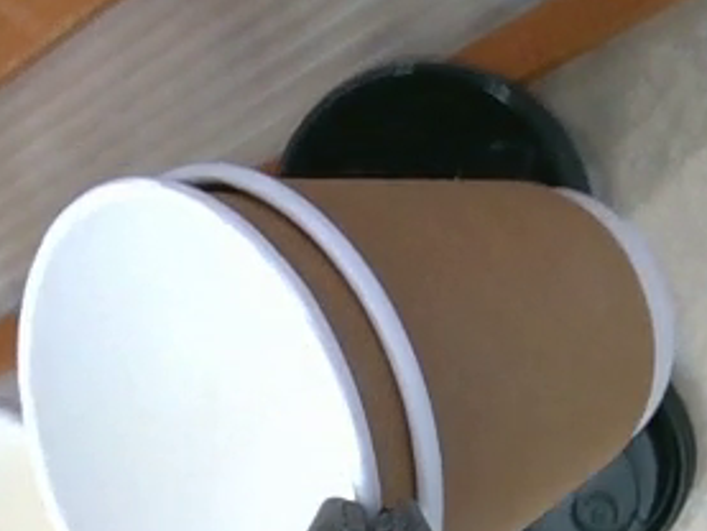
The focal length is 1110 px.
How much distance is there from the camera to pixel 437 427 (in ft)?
0.51

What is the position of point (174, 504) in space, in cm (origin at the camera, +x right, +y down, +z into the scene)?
(-3.3, 4.4, 20.0)

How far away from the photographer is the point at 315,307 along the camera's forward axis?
0.15 m

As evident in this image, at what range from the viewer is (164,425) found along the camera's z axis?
199 mm

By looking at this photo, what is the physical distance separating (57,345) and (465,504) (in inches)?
3.05

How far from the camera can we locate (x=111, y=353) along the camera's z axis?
0.20 meters

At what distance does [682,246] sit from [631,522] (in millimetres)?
96

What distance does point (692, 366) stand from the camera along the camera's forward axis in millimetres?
385

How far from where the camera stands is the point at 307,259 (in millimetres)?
161

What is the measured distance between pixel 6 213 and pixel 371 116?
0.24m

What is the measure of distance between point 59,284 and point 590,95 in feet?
0.81

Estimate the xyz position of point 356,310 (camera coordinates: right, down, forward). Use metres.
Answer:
(0.000, 0.007, 0.156)

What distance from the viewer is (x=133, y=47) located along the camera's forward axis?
0.46 meters

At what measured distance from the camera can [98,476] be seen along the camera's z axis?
19.8 cm

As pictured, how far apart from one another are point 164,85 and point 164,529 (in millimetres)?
285

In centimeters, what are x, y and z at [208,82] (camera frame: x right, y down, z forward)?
(-5.7, -7.0, 44.8)

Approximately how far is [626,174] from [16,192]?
259 millimetres

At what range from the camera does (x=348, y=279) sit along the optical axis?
0.518ft
